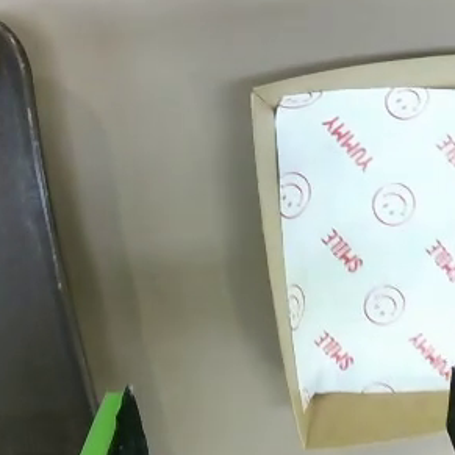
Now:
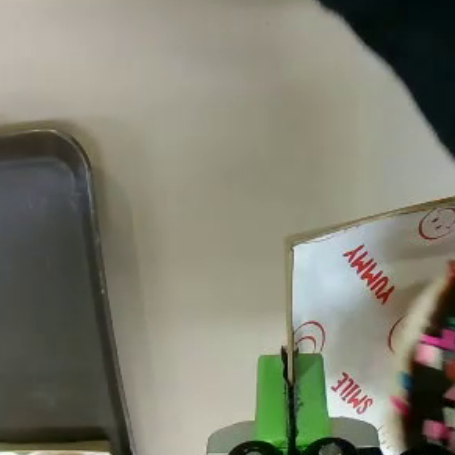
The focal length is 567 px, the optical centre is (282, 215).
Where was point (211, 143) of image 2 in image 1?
[235, 24]
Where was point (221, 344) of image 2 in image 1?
[265, 363]
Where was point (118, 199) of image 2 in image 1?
[84, 129]
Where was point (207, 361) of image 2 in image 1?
[243, 392]
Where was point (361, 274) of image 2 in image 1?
moved
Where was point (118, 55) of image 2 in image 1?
out of view
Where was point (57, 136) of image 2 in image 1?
out of view
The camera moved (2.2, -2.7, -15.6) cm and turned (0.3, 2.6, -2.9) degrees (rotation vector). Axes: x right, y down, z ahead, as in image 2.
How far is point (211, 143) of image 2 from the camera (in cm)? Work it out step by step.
Match in image 1: (235, 24)
Lens distortion: too large to triangulate
Estimated depth ~ 36.8 cm
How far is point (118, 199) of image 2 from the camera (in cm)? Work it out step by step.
Match in image 1: (84, 129)
Lens distortion: too large to triangulate
Estimated depth ~ 37.1 cm
